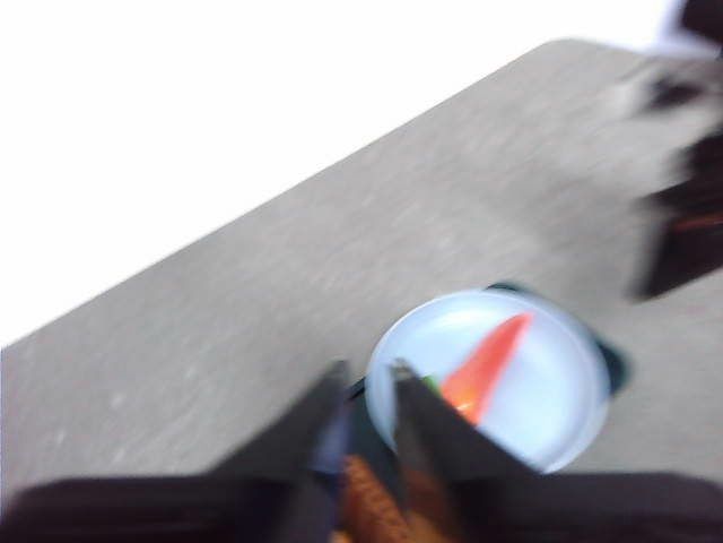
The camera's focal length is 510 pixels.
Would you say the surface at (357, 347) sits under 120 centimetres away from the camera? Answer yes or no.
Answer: Yes
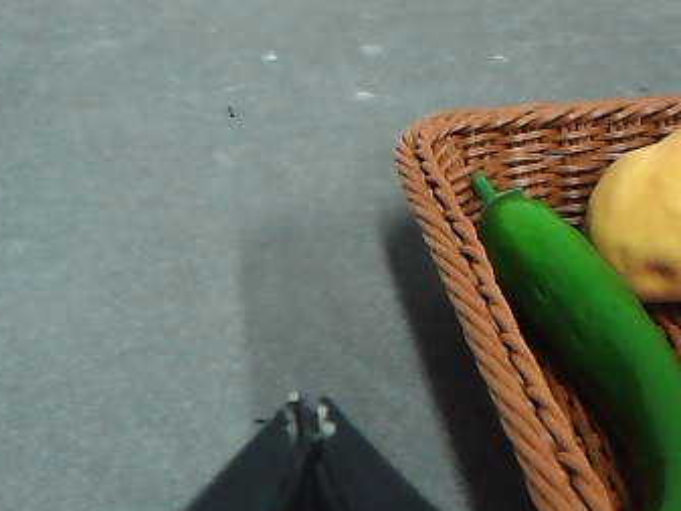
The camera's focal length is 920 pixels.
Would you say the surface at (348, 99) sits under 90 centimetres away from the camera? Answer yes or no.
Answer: Yes
